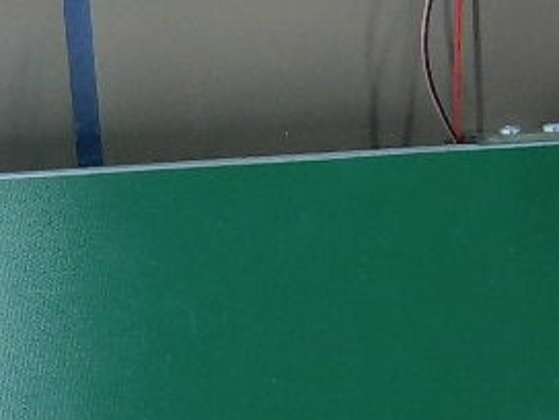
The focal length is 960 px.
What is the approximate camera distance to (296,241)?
12.44 inches

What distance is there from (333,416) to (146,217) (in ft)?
0.302

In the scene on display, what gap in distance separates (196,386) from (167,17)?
14.6 centimetres

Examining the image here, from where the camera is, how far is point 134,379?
1.052 feet

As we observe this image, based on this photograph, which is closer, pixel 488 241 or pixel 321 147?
pixel 488 241

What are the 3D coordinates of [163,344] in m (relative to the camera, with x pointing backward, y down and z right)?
(-0.320, 0.045, -0.039)

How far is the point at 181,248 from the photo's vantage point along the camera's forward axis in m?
0.316

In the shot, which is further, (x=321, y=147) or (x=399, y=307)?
(x=321, y=147)

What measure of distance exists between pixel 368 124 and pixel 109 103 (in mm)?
102

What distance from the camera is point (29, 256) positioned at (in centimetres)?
31.7

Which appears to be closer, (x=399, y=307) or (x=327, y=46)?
(x=399, y=307)

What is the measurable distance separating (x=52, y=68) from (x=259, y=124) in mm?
83

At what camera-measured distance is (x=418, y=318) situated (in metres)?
0.319

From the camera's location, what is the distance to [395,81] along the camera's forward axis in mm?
381

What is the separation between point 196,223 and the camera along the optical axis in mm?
315

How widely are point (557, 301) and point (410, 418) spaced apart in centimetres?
6.4

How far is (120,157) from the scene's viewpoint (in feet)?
1.257

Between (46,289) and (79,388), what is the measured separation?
35 mm

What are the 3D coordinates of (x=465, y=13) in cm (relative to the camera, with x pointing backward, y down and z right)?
(-37.9, -7.7, 7.3)

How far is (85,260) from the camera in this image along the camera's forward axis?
0.317 meters

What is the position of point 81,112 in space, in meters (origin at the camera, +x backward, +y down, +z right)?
(-0.381, -0.038, -0.078)
